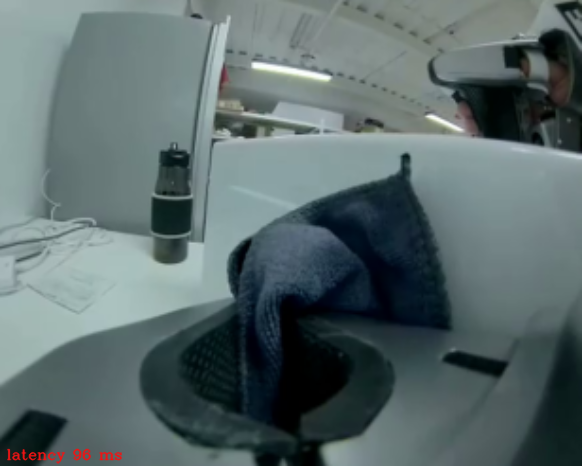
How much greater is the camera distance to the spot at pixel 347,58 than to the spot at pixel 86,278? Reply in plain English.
The spot at pixel 347,58 is 6.9 ft farther back.
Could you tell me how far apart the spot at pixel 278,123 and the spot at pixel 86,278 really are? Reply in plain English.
Just about 11.0 ft.
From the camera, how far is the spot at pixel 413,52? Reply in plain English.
Its depth is about 5.6 ft.
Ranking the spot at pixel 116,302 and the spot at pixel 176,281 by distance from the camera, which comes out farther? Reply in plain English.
The more distant is the spot at pixel 176,281.
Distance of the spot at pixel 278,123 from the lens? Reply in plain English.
Maybe 9.9 ft.
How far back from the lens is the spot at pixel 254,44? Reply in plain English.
Approximately 7.1 ft.
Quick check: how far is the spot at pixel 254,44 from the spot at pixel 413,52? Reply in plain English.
The distance is about 7.2 ft.
